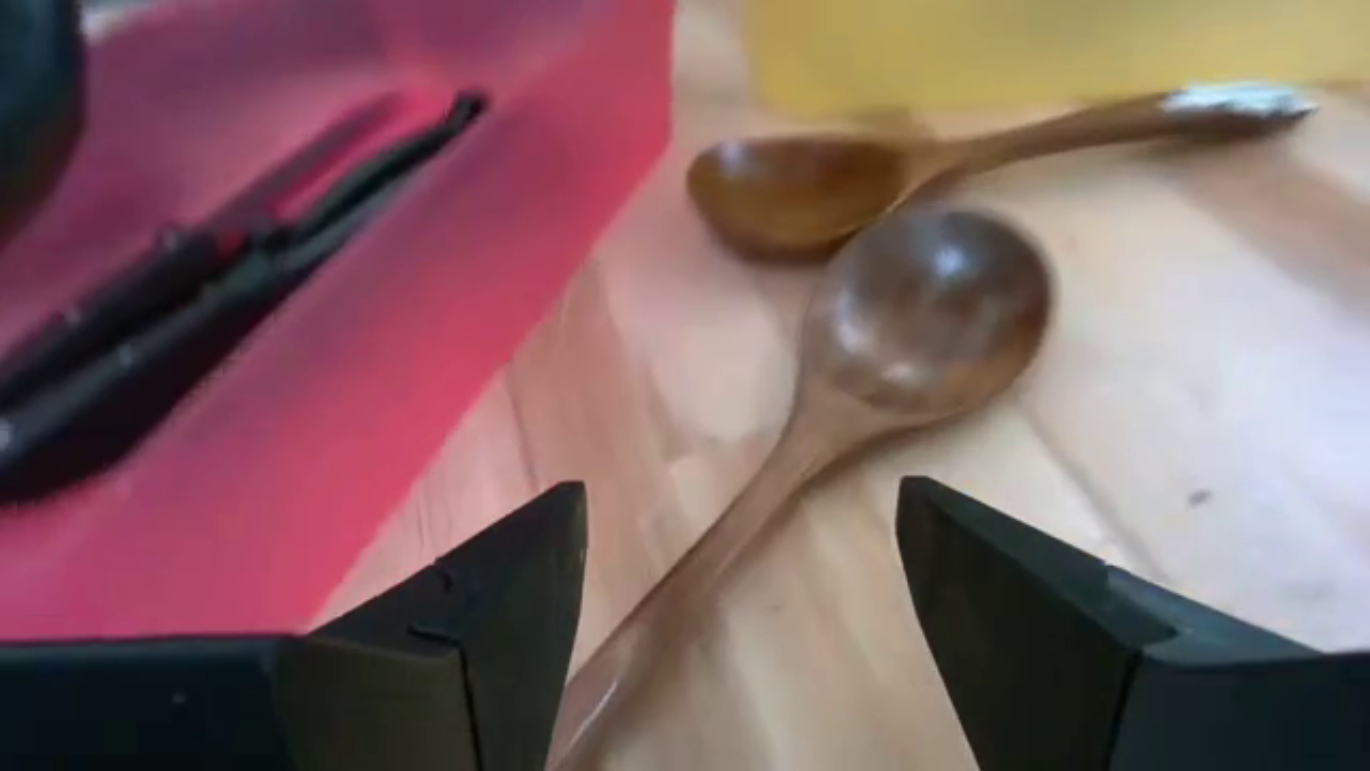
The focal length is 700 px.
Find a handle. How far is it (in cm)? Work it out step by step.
Position in the image: (1234, 110)
Endpoints: (963, 144), (1311, 100)
Span in the image = √((1311 − 963)² + (144 − 100)²) = 351 px
Actual span ≈ 11.1 cm
Distance from the camera = focal length × actual span ÷ span in the image = 700 × 11.1 ÷ 351 = 22.1 cm
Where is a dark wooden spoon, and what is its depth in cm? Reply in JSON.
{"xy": [930, 307], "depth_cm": 17.4}
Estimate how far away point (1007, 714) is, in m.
0.08
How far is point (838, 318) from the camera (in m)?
0.18
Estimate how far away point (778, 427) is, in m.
0.18
